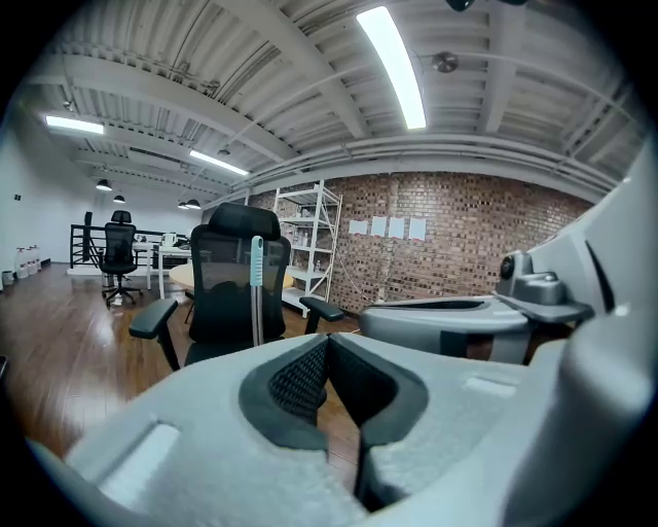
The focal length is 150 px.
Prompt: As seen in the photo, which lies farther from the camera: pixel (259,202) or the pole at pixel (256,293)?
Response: pixel (259,202)

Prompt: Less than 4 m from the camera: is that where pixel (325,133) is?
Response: yep

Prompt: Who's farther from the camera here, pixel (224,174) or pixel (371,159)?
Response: pixel (224,174)

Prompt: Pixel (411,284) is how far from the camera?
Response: 2.02 m

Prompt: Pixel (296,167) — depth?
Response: 2.87 m

